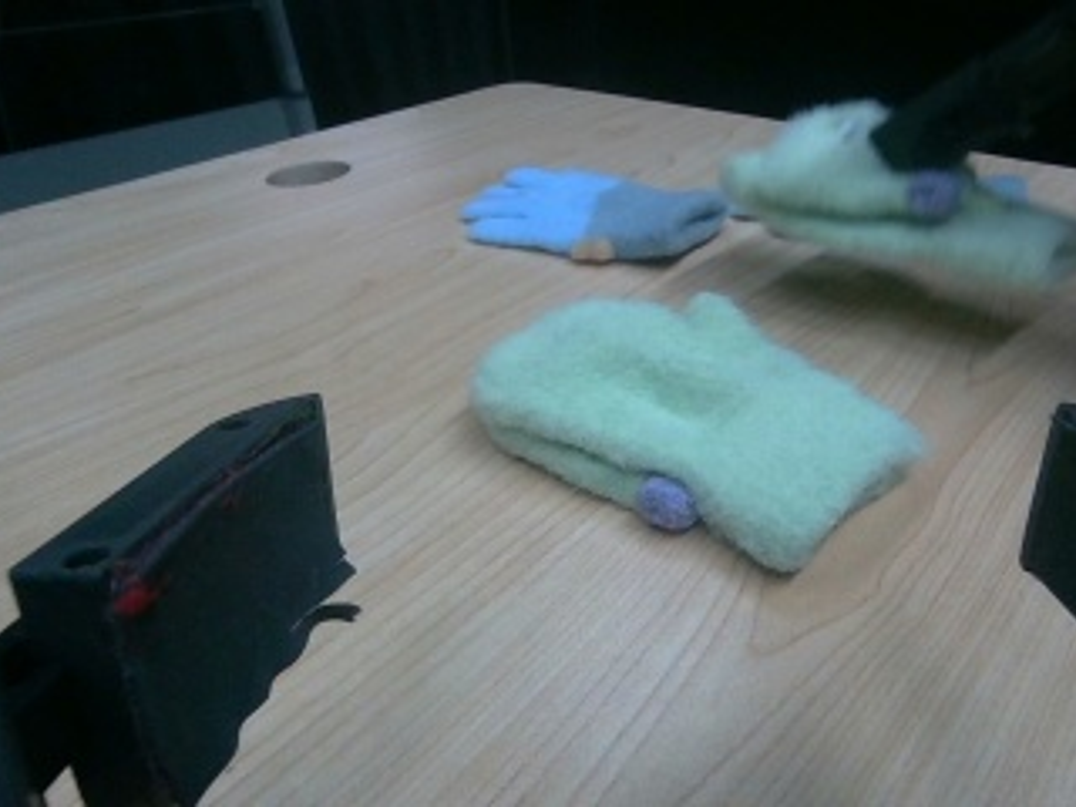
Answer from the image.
Prompt: Could you work out the distance between the blue glove at (590,216) and the green mitten at (643,395) (centimetres)? Tell me briefly.
Response: approx 15.7 cm

Prompt: How much jaw opening does the green mitten at (643,395) require (centimetres)? Tell me briefly.
Response: About 10.5 cm across.

Prompt: From the camera, how far is the blue glove (centimetres)? Tell me briefly.
Response: 33.2 cm.

